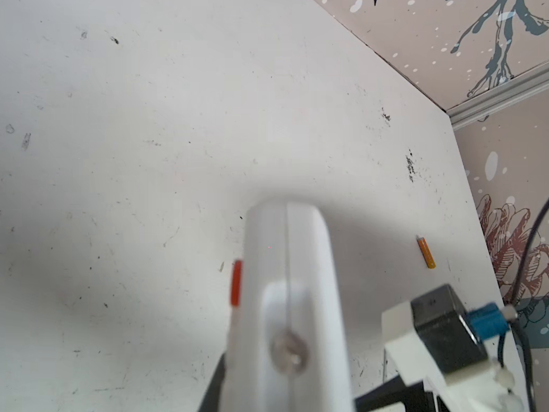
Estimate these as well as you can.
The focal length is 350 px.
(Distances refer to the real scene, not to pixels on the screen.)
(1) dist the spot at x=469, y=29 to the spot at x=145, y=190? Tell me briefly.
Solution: About 713 mm apart.
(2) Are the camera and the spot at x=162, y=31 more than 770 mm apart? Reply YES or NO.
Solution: NO
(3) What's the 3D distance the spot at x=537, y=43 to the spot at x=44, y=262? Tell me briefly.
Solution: 921 mm
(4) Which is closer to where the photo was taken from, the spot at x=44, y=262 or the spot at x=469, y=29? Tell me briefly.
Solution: That would be the spot at x=44, y=262.
